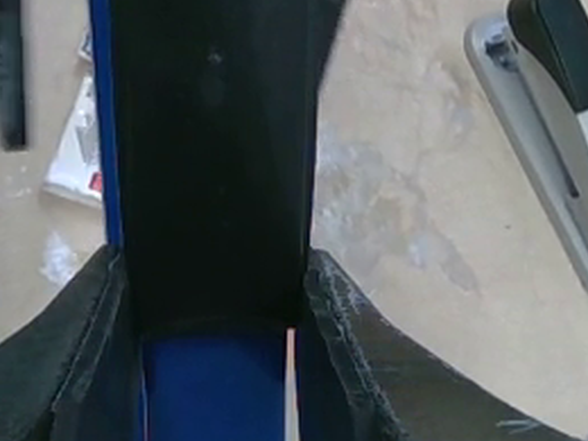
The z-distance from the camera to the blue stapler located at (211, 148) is 4.6 in.
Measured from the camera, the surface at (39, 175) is 15.5 in away.
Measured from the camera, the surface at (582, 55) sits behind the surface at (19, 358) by 12.9 in.
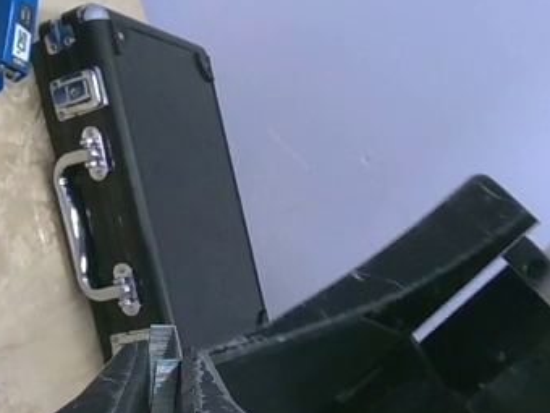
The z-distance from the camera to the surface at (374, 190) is 27.1 in.
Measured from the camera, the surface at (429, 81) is 25.6 in away.
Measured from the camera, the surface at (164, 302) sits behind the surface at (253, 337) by 10.4 in.
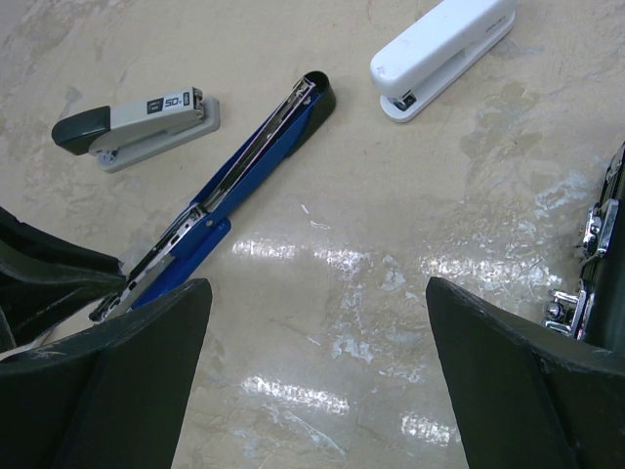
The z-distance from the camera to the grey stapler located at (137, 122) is 13.1 in.
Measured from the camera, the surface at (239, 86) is 13.8 in away.
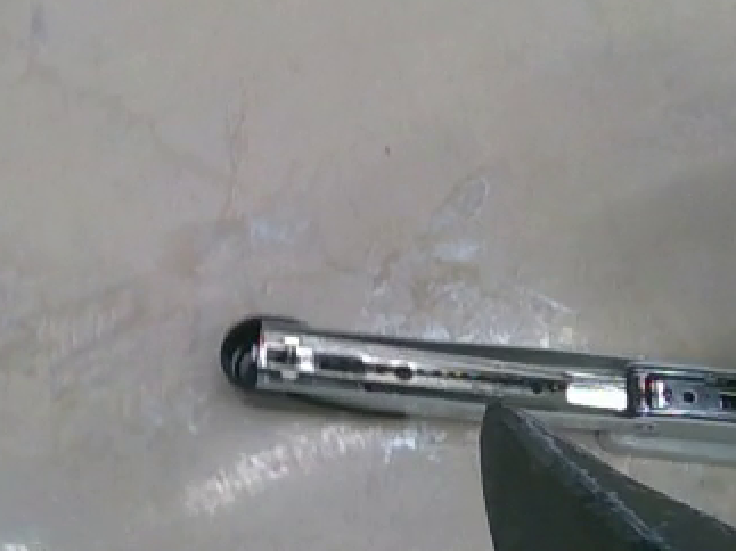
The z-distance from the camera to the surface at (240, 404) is 12.3 in.
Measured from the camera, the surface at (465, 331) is 13.2 in away.
